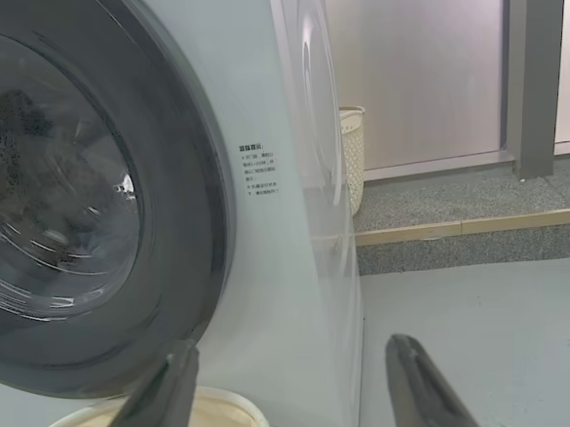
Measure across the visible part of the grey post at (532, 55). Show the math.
Physical size ≈ 11.6 cm
Endpoints: (506, 55), (560, 56)
Size in pixels = √((560 - 506)² + (56 - 55)²) = 54 px
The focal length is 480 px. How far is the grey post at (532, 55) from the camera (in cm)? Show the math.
Distance from the camera = focal length × physical size / size in pixels = 480 × 11.6 / 54 = 103.1 cm
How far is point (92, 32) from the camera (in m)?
0.377
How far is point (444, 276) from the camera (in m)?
1.129
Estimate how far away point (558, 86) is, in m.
1.097
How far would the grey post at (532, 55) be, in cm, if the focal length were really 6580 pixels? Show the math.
Distance from the camera = focal length × physical size / size in pixels = 6580 × 11.6 / 54 = 1413.5 cm
